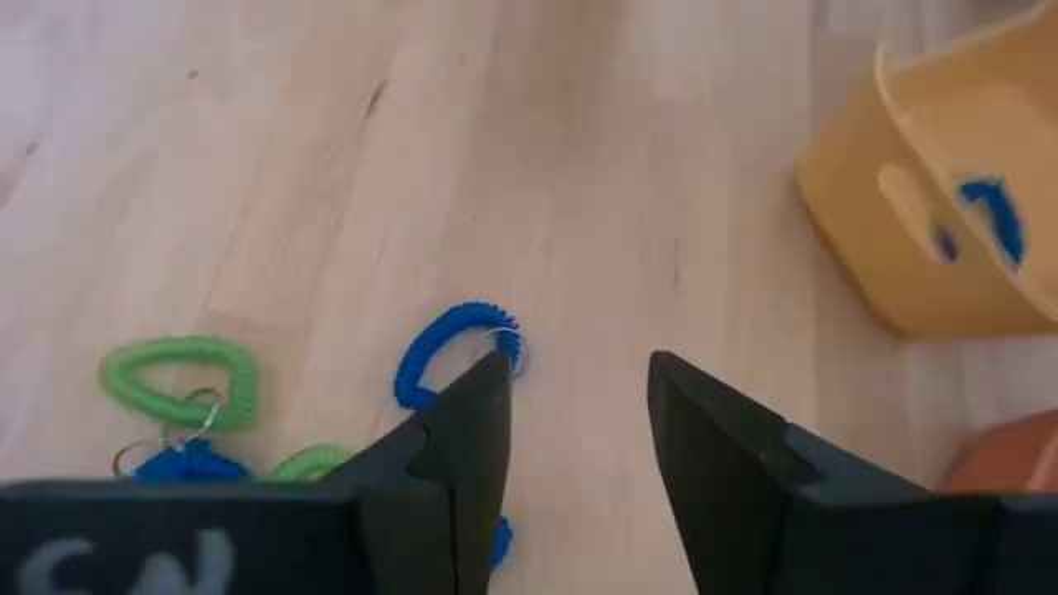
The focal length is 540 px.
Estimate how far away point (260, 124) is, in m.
0.26
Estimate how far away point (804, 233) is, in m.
0.28
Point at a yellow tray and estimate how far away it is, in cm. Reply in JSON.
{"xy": [926, 197], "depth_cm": 21.3}
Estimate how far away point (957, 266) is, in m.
0.21
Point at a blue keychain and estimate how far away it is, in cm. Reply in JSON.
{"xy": [450, 344], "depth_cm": 24.2}
